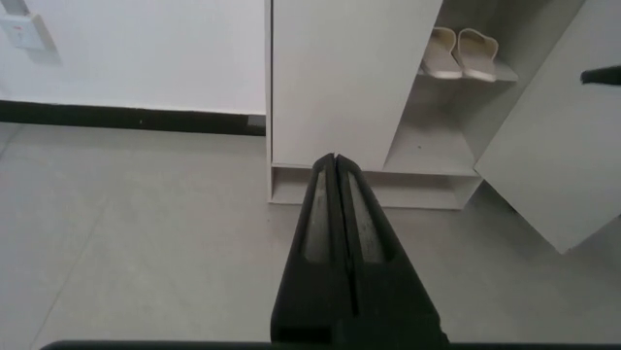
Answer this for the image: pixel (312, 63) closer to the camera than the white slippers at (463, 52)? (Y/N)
Y
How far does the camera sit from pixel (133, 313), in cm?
It's 47.3 cm away.
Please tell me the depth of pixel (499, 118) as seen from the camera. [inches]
About 20.5 in from the camera.
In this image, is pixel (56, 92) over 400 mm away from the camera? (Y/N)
Y
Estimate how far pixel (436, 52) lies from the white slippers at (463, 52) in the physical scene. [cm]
It's about 5.5 cm.
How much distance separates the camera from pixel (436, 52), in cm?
Estimated at 46.7 cm.
